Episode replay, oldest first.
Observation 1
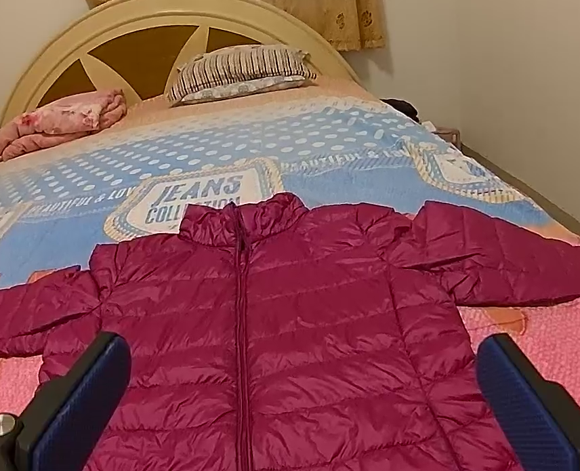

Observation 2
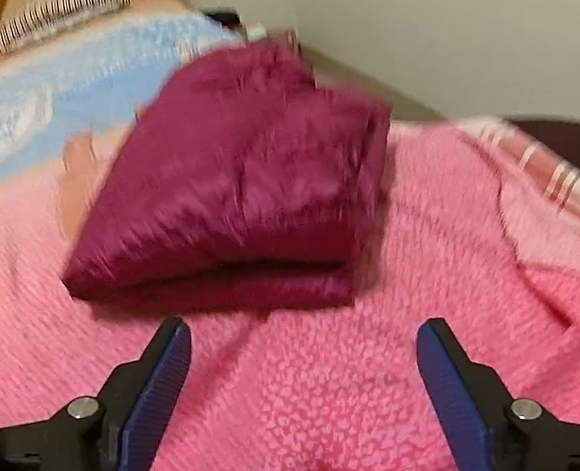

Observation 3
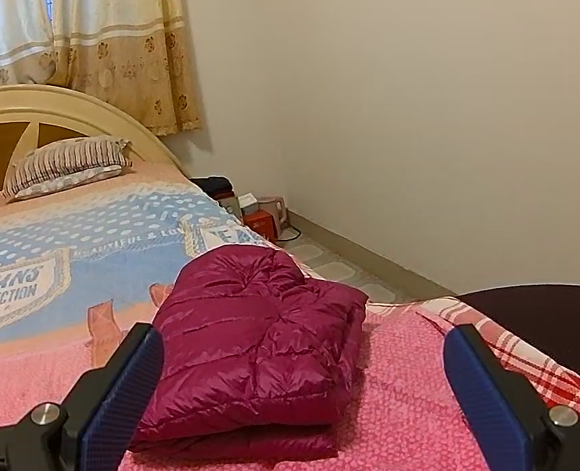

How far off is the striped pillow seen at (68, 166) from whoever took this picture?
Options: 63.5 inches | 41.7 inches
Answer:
63.5 inches
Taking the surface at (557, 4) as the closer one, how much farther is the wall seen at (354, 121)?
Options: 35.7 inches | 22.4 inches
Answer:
35.7 inches
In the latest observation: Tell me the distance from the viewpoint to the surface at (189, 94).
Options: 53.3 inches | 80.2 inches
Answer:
80.2 inches
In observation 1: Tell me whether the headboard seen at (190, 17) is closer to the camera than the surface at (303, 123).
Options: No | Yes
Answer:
No
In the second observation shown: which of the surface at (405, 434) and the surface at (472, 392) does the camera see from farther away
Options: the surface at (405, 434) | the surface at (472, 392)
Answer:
the surface at (405, 434)
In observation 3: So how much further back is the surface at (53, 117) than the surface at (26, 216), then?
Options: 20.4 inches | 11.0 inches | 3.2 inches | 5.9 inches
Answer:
20.4 inches
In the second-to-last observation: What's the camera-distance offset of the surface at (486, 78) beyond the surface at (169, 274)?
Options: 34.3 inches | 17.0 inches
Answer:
34.3 inches
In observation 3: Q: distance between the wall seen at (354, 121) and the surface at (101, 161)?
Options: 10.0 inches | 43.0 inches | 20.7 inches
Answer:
43.0 inches
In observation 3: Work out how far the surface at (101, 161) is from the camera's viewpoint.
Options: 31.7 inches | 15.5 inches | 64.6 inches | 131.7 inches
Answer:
64.6 inches
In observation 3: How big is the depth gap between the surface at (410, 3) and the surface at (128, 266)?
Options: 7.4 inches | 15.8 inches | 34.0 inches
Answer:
15.8 inches
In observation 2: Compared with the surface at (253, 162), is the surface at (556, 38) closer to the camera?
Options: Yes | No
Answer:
No
